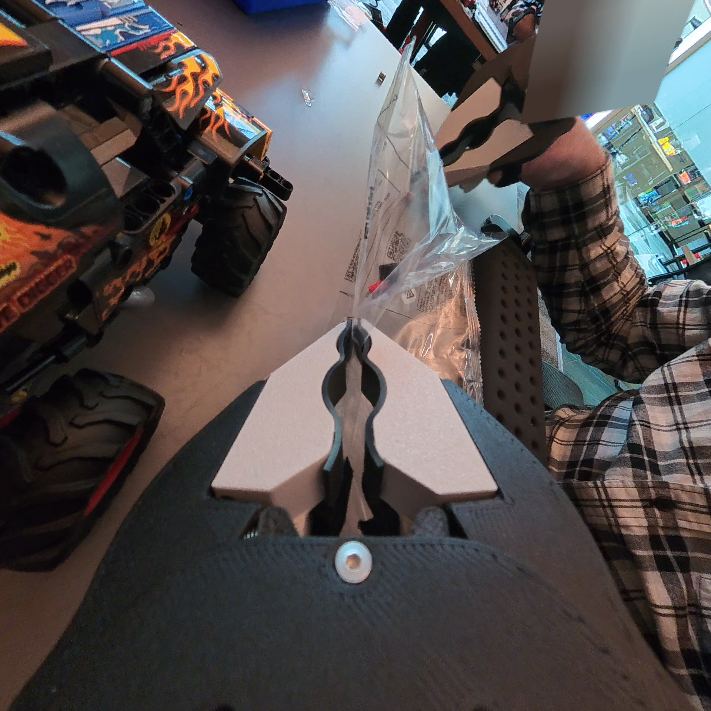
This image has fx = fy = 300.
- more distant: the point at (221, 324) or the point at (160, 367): the point at (221, 324)
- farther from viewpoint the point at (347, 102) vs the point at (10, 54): the point at (347, 102)
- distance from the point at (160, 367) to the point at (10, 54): 11 centimetres
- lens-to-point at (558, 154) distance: 30 centimetres
